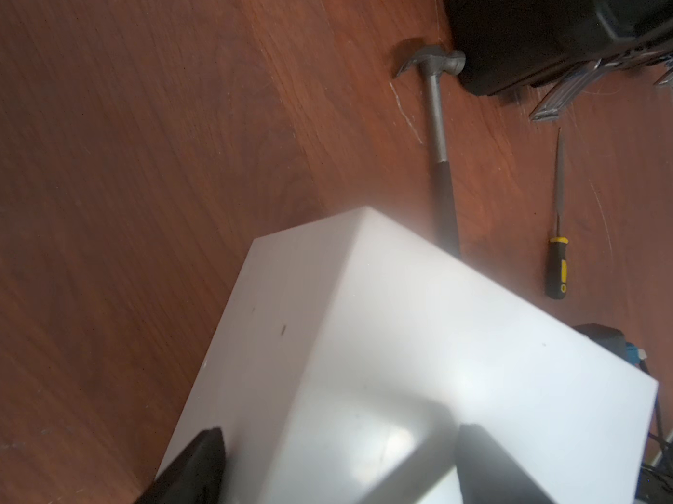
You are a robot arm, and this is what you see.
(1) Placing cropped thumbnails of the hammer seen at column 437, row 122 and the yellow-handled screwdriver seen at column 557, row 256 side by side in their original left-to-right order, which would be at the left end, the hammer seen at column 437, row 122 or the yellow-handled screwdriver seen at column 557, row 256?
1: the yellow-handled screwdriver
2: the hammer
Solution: 2
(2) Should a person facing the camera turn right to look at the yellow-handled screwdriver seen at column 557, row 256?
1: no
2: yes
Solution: 1
